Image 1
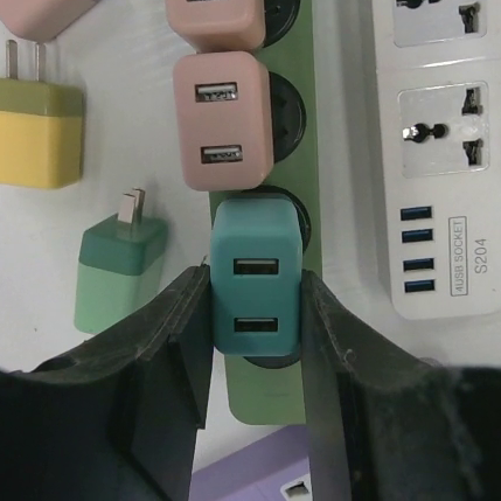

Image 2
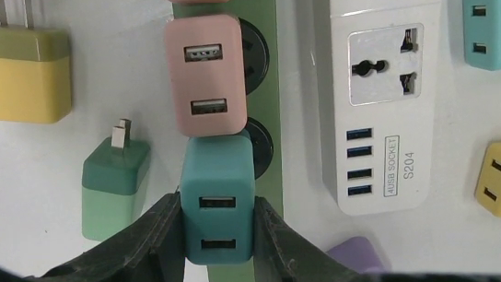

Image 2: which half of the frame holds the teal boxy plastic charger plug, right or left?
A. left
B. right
B. right
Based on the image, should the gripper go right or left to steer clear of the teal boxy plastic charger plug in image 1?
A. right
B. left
A. right
